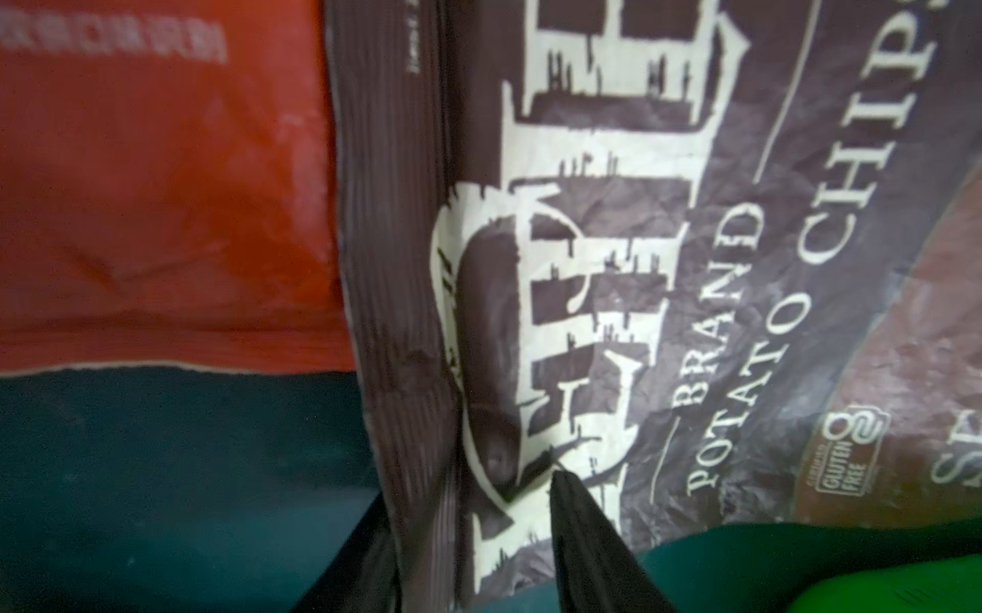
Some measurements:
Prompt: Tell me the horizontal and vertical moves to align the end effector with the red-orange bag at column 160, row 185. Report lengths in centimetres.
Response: You point straight at the red-orange bag at column 160, row 185 after moving 4.5 centimetres to the left and 8.0 centimetres up.

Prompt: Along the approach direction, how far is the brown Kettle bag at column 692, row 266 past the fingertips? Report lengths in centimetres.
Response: Moving straight along its axis, the tool tip reaches the level of the brown Kettle bag at column 692, row 266 after 0.8 centimetres.

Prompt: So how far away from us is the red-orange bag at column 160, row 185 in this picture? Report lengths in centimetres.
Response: In this image, the depth of the red-orange bag at column 160, row 185 is roughly 4.8 centimetres.

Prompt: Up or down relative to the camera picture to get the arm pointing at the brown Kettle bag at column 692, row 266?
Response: In my own camera frame, to point at the brown Kettle bag at column 692, row 266 I have to go up.

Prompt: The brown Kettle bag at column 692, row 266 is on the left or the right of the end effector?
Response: Horizontally, the brown Kettle bag at column 692, row 266 is offset from the gripper to the right.

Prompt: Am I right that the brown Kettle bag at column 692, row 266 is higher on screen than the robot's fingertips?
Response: Yes.

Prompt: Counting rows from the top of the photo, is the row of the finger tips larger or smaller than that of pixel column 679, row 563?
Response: The row number is smaller for the finger tips.

